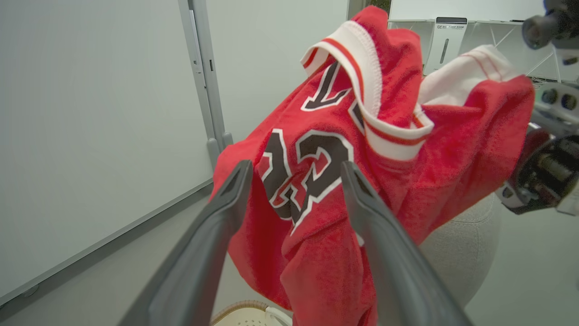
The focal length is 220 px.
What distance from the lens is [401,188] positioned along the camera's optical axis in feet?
0.375

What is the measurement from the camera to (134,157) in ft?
2.001

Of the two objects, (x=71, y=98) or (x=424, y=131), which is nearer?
(x=424, y=131)

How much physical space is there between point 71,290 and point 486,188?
34.64 inches

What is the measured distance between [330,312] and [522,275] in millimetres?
788

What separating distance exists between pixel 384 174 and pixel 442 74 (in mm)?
69

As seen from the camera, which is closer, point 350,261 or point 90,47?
point 350,261

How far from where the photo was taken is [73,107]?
474 millimetres

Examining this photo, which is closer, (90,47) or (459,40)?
(90,47)

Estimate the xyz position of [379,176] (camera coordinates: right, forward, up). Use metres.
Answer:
(0.047, 0.115, -0.011)

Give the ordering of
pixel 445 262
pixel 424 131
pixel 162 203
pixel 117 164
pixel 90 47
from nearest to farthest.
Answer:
1. pixel 424 131
2. pixel 445 262
3. pixel 90 47
4. pixel 117 164
5. pixel 162 203

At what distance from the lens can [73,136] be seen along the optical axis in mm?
489

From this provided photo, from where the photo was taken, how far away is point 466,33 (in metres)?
2.730

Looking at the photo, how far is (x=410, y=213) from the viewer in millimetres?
123

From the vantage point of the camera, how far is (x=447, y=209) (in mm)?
129

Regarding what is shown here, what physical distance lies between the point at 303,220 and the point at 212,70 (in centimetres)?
73.1

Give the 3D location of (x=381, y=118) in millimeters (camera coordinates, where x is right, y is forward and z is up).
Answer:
(47, 112, 19)

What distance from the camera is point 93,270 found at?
59.7 centimetres

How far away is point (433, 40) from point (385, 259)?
3.527 m

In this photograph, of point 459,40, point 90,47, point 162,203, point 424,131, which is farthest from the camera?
point 459,40

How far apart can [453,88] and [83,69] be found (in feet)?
2.201

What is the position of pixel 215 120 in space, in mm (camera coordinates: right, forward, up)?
(-266, 792, 129)

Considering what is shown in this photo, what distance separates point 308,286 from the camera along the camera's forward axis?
0.428 ft
